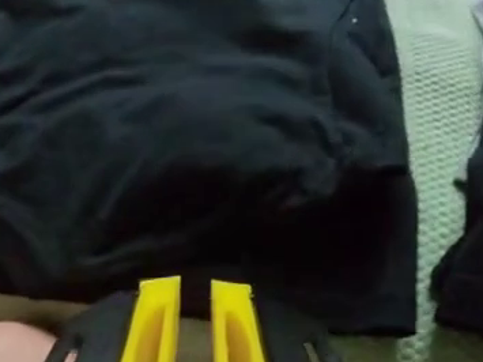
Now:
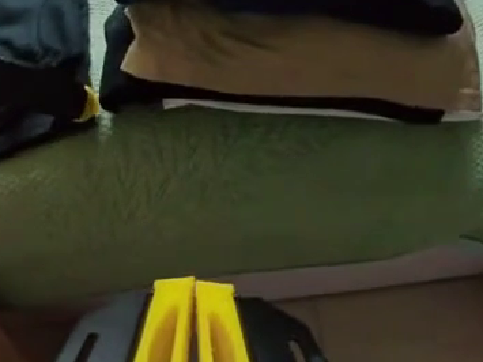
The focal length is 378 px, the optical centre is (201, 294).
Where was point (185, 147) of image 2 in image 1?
out of view
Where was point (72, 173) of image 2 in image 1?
out of view
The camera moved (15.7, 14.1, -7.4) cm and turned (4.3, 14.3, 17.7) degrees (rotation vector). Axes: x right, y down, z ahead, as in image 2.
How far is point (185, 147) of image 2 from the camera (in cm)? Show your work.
Same point in image 1: out of view, so can't triangulate
Depth ≈ 28.7 cm
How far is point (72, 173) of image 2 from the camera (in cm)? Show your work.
Same point in image 1: out of view, so can't triangulate
Depth ≈ 29.0 cm
